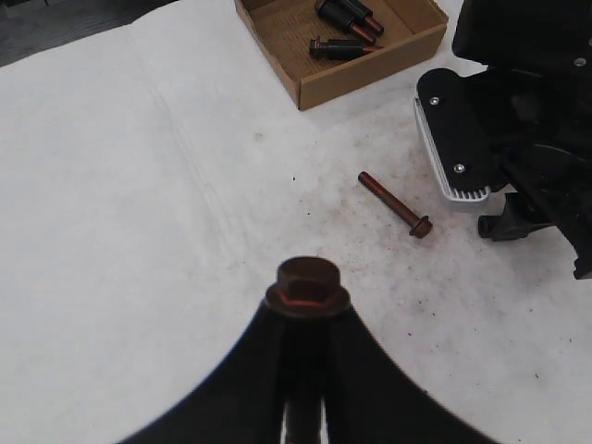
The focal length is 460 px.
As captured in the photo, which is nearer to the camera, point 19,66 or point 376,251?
point 376,251

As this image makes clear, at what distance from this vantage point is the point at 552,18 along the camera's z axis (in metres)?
0.20

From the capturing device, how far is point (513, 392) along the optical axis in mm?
313

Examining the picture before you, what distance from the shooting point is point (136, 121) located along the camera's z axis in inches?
16.66

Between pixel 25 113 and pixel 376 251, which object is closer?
pixel 376 251

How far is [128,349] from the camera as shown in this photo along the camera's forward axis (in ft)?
1.08

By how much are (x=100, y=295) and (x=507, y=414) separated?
0.984 feet

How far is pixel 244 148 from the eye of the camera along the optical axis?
40.8 cm

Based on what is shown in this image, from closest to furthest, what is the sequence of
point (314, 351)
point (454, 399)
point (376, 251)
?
point (314, 351)
point (454, 399)
point (376, 251)

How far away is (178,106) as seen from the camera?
43.0cm

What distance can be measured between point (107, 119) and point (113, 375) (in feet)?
0.74

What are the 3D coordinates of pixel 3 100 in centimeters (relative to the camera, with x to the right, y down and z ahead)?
(-27.8, -9.7, 43.6)

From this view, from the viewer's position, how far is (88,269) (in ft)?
1.18

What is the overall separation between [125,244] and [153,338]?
8.0 cm

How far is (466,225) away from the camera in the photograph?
0.37 meters

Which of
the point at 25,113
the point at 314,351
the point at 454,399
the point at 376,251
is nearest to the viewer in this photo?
the point at 314,351

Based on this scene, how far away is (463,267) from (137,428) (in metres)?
0.26

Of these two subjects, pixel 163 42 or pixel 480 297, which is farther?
pixel 163 42

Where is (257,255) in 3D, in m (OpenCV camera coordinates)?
(-0.031, 0.042, 0.361)

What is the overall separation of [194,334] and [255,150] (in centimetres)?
16.5

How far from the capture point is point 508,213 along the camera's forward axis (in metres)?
0.29

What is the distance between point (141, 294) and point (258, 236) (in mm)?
99

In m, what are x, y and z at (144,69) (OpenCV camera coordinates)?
(-0.149, -0.130, 0.452)
